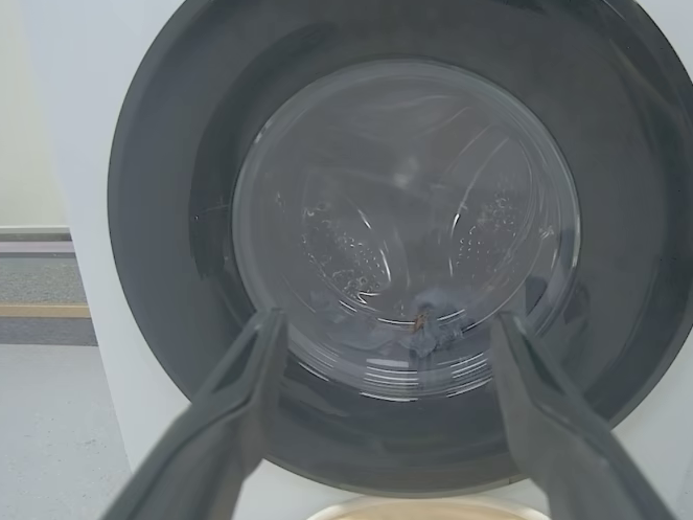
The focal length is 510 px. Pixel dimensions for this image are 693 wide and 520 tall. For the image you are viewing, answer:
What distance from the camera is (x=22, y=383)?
1263mm

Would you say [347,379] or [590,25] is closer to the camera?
[590,25]

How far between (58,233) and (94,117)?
1258 millimetres

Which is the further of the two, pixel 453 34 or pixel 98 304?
pixel 98 304

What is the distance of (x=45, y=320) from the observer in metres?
1.539

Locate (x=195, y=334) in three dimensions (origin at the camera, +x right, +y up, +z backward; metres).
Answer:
(-0.132, -0.066, -0.469)

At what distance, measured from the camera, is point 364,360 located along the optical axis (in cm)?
49.8

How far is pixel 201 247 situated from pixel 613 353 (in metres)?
0.366

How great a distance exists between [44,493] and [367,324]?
737 millimetres

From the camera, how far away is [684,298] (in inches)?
15.07

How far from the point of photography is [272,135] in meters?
0.434

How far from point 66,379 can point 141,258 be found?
0.990 m

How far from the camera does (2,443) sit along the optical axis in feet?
3.463

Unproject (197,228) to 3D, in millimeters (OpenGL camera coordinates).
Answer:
(-127, 26, -455)

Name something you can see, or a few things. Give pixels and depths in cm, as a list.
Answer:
- bluish clothes (429, 329): 49.9 cm

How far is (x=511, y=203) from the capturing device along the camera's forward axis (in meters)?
0.428

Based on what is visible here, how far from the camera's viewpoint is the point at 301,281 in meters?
0.504
